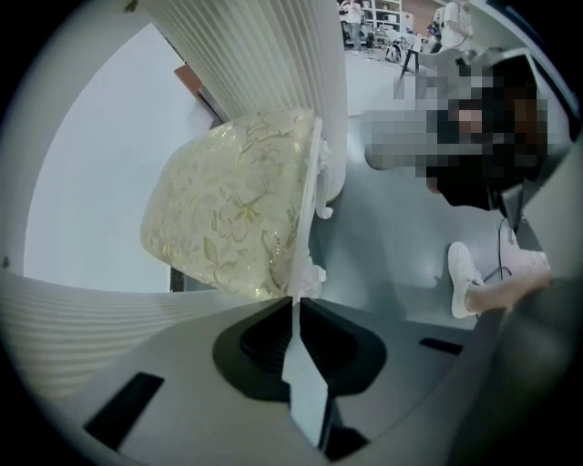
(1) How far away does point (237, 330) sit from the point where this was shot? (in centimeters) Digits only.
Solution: 6
